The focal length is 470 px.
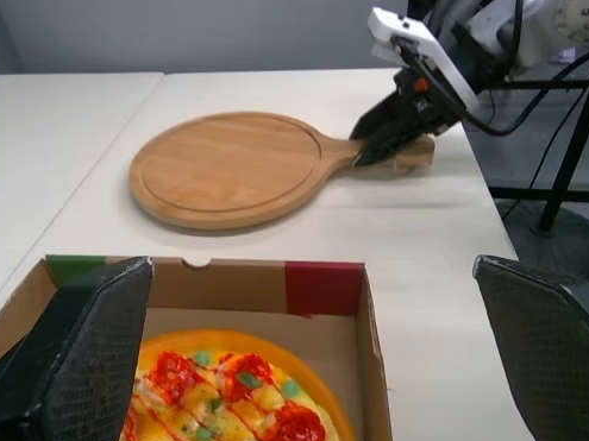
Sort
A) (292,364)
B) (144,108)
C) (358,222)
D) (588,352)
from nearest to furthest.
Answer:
(588,352), (292,364), (358,222), (144,108)

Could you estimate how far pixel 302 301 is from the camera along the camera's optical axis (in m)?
0.319

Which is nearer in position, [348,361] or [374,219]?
[348,361]

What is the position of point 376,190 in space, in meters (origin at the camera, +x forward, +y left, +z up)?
(0.437, -0.075, 0.027)

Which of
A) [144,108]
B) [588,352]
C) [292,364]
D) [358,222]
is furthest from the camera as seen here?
[144,108]

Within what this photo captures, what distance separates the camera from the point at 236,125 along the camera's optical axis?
535mm

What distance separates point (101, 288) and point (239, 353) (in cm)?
21.7

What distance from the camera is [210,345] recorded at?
11.25 inches

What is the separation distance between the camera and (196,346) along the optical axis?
0.285 m

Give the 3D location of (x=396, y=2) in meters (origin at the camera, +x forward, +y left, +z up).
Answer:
(0.640, -0.137, 0.294)

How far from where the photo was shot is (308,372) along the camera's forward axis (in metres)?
0.270

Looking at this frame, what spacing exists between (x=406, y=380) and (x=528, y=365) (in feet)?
0.726

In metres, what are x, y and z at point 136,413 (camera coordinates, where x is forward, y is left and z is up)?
(0.249, 0.086, -0.105)

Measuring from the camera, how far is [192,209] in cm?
41.2

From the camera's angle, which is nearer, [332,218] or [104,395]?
[104,395]

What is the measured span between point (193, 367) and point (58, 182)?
12.08 inches

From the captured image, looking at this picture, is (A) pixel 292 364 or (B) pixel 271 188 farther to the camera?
(B) pixel 271 188

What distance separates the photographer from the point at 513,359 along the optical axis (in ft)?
0.295

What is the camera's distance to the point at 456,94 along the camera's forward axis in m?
0.377

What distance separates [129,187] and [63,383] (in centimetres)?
43.0

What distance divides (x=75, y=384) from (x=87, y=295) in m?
0.015

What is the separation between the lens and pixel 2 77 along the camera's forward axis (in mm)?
726

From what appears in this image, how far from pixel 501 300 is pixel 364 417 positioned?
199mm
